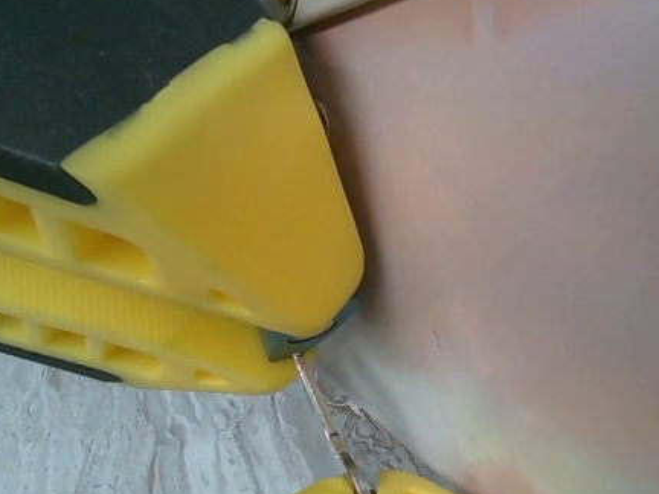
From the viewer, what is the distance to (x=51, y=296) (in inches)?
3.75

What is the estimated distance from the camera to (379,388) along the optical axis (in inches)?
4.06

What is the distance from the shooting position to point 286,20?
0.095m

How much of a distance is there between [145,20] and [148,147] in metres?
0.019

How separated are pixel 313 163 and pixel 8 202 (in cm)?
3.9

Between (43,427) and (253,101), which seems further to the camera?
(43,427)

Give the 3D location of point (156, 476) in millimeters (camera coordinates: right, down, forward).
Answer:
(-70, 93, 238)

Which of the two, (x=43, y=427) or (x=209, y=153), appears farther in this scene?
(x=43, y=427)

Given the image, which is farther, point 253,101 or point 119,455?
point 119,455

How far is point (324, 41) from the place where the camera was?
0.090 metres

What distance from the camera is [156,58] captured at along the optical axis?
0.073 metres

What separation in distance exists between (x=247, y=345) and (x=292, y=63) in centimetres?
4.5

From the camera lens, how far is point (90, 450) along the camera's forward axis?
25.8cm

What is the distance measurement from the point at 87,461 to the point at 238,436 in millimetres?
70

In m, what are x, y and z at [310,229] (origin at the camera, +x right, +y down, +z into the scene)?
(-0.003, -0.002, 0.083)

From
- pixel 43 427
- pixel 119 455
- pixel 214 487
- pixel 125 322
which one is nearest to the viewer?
pixel 125 322

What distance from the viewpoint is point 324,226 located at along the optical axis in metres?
0.085

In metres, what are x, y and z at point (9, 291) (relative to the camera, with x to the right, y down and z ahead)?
(-0.050, 0.007, 0.095)

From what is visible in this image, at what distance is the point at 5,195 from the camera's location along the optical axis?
7.0 centimetres

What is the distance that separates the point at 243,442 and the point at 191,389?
141mm

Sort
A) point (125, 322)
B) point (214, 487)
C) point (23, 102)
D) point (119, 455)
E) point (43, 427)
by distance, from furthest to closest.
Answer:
point (43, 427)
point (119, 455)
point (214, 487)
point (125, 322)
point (23, 102)

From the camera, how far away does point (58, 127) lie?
6.5 centimetres
